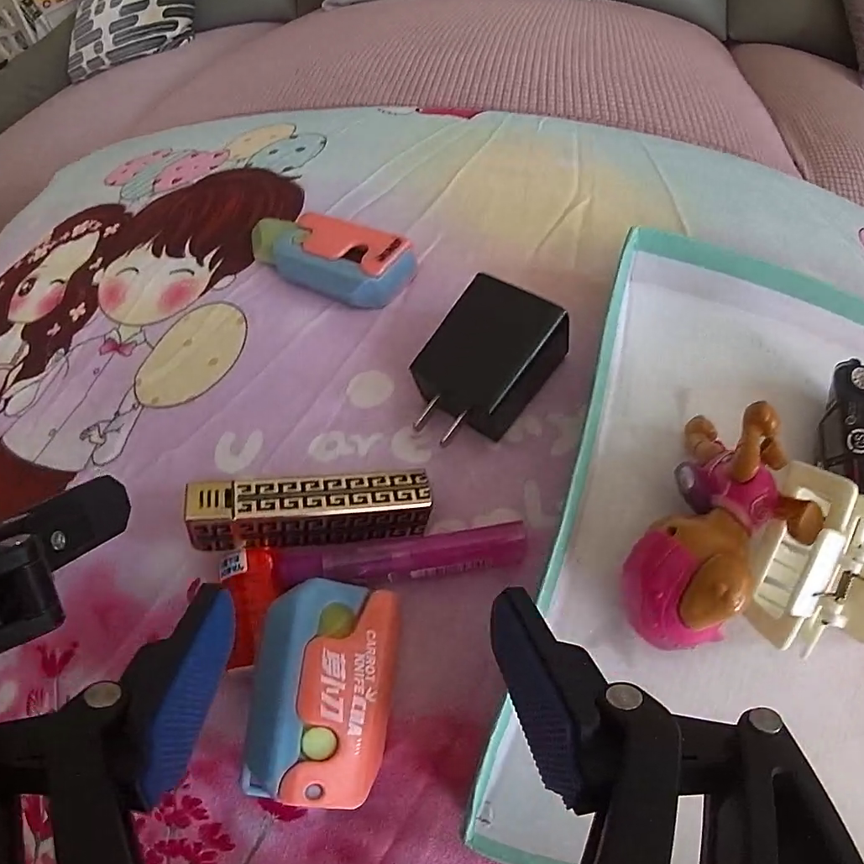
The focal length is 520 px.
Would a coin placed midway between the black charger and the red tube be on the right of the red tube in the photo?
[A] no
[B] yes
B
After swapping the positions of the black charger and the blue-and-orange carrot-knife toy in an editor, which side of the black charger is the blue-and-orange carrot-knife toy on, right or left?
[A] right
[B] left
A
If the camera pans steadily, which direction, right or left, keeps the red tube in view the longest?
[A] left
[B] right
A
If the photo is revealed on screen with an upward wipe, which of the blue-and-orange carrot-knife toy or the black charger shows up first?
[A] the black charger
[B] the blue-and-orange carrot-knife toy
B
